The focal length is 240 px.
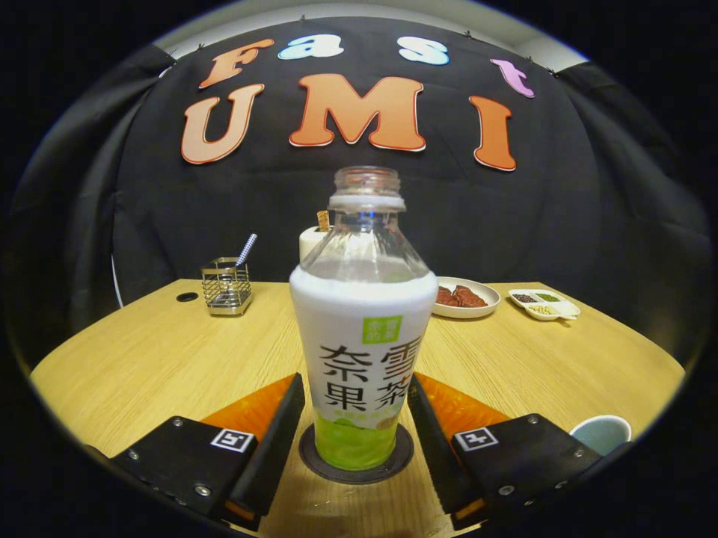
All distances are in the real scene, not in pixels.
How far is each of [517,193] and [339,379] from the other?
0.778 metres

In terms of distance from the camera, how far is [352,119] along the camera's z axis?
1.686ft

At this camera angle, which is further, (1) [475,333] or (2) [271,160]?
(2) [271,160]

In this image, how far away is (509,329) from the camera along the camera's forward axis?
0.334 metres

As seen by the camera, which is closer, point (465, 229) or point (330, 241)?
point (330, 241)

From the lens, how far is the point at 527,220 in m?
0.627

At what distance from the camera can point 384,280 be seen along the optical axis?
3.07 inches

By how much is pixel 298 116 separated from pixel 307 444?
0.724 m

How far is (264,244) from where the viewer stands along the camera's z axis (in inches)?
23.46

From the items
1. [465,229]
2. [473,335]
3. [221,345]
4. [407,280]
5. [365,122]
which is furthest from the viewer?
[465,229]

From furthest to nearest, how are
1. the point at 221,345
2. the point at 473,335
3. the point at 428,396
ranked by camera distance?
1. the point at 473,335
2. the point at 221,345
3. the point at 428,396

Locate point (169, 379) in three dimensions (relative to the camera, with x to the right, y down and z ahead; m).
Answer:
(-0.210, 0.138, 0.181)

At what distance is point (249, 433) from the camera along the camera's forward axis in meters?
0.067

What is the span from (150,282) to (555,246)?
1415 millimetres

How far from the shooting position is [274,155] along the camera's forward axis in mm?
532

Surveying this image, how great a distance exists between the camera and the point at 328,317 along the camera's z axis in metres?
0.078

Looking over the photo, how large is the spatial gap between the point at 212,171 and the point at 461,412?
748 millimetres

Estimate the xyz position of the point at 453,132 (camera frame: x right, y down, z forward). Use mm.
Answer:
(262, -438, 543)

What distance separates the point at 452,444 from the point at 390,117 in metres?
0.699

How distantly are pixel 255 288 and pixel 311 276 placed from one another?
47.3 cm

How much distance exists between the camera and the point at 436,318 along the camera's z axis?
1.234ft

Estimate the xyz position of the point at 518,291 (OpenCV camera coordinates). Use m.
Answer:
(0.372, 0.057, 0.482)

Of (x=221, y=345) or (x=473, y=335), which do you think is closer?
(x=221, y=345)
